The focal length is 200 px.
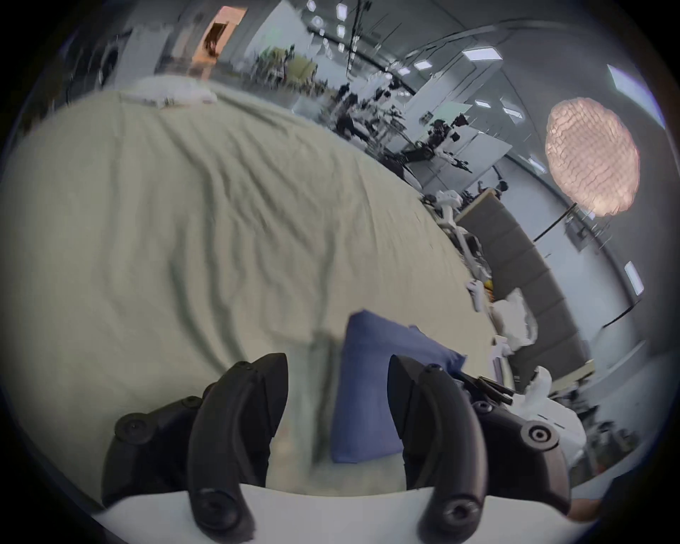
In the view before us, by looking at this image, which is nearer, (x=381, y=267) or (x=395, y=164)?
(x=381, y=267)

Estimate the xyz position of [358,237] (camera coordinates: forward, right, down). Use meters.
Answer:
(0.320, 0.028, -0.057)

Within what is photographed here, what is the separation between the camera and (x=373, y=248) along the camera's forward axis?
33.3 cm

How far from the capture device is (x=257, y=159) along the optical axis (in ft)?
0.927

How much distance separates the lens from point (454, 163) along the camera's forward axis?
6.974 ft

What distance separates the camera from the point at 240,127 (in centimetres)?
32.0

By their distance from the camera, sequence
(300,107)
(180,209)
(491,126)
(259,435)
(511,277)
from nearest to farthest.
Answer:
1. (259,435)
2. (180,209)
3. (511,277)
4. (300,107)
5. (491,126)

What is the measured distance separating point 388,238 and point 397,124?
3.959 metres

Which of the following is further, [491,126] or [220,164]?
[491,126]

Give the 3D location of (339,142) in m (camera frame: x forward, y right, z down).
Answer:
(0.676, -0.004, -0.508)

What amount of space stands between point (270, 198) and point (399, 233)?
0.997 ft

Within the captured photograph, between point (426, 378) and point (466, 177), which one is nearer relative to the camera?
point (426, 378)

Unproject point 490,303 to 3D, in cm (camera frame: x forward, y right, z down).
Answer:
(74.6, 68.6, 14.0)

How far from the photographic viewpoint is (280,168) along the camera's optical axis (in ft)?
1.001

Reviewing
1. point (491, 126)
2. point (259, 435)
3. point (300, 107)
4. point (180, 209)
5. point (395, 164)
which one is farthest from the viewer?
point (491, 126)

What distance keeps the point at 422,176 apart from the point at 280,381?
4.169m

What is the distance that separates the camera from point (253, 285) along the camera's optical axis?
16.5cm

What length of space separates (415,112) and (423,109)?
26.0 cm

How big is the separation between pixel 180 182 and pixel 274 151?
218mm

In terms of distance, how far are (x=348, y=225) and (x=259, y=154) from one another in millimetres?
204

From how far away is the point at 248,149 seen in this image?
0.287 meters

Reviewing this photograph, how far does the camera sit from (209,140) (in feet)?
0.785

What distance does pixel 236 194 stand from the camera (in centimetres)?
21.4
